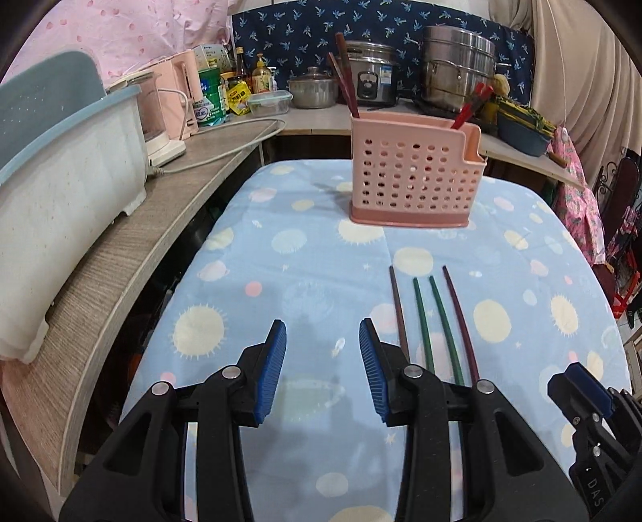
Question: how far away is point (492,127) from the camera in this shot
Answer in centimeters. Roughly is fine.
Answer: Depth: 63cm.

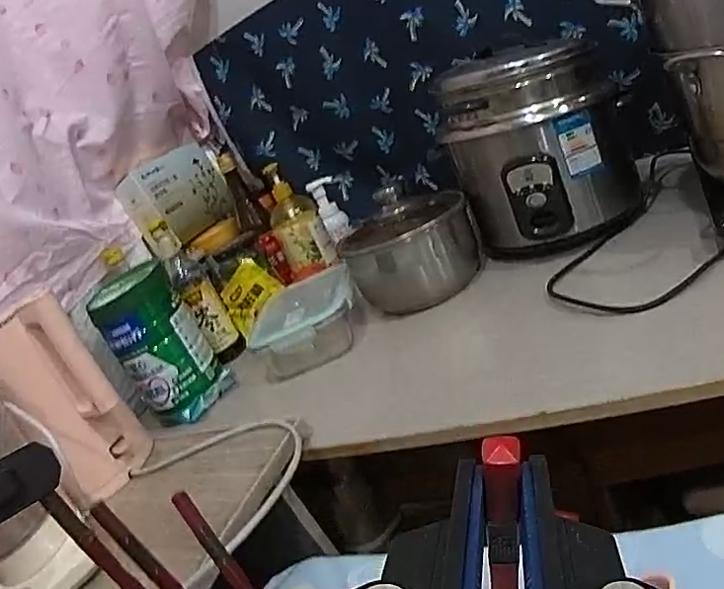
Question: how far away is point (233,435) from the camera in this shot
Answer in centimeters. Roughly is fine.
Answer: Depth: 66cm.

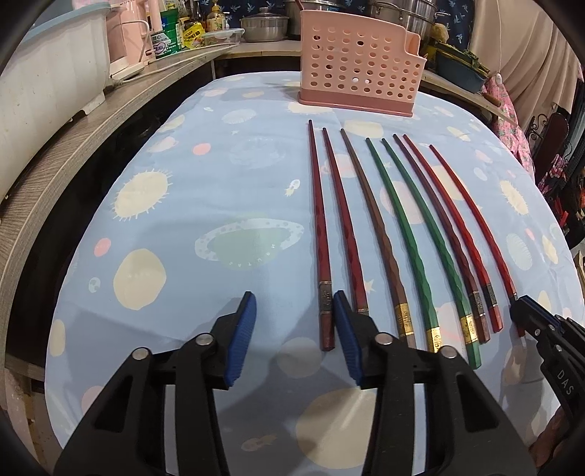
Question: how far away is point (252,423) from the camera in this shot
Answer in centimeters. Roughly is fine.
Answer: Depth: 9cm.

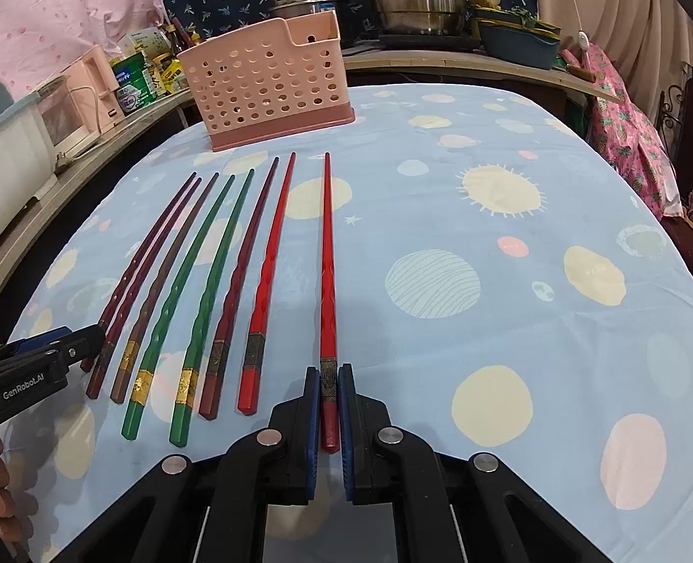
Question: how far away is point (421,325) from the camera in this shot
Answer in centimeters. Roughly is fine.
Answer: Depth: 14cm.

